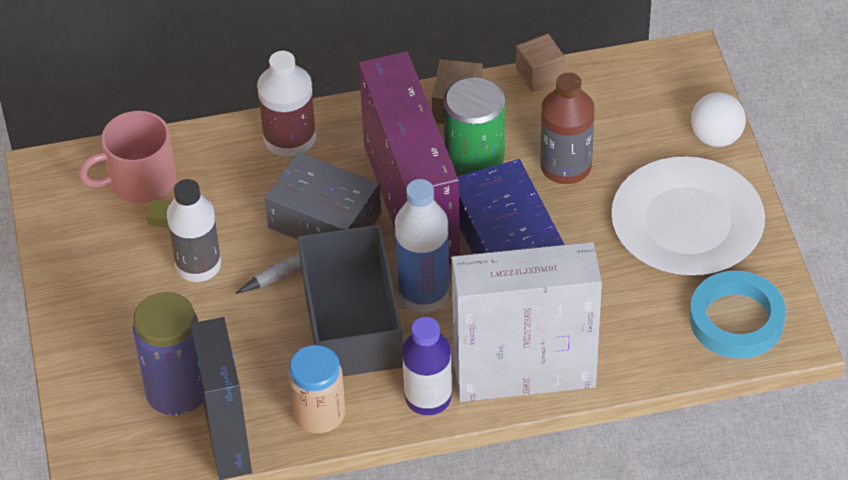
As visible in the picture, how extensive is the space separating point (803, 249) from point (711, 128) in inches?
35.42

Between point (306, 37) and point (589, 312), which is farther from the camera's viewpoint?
point (306, 37)

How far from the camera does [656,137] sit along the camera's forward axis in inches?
119.14

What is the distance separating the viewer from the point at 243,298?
9.463 ft

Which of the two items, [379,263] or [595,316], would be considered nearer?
[595,316]

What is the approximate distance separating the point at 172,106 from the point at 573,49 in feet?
1.929

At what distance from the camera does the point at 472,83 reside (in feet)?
9.651

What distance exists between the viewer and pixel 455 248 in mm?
2887

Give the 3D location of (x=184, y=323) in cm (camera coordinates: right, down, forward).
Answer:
(-26.3, 9.2, 267.9)

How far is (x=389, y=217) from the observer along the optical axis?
2956mm

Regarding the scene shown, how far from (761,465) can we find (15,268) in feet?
3.944

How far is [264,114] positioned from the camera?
2.978 m

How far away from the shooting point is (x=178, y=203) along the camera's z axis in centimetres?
281.2

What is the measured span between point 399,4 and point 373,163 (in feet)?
1.564

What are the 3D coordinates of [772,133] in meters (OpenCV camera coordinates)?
(0.568, -0.174, 3.973)

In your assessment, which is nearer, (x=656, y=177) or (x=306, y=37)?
(x=656, y=177)

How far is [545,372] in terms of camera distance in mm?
2757
